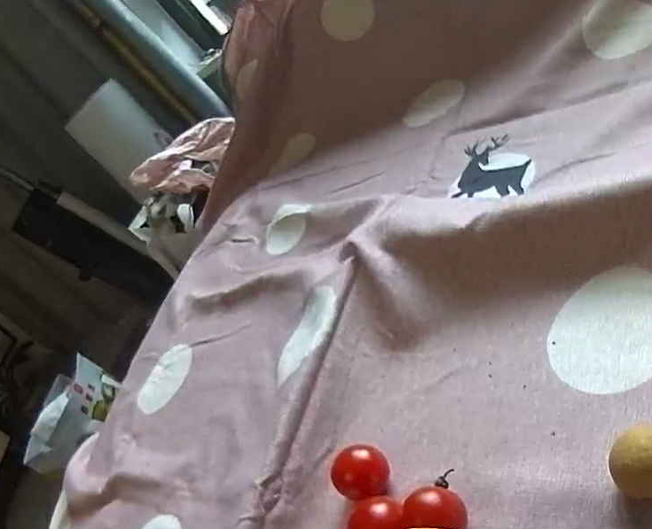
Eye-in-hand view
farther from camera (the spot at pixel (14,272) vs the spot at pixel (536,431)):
spot at pixel (14,272)
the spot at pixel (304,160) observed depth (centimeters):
64
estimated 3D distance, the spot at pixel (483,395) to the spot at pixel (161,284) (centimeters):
134
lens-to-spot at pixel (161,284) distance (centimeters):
148
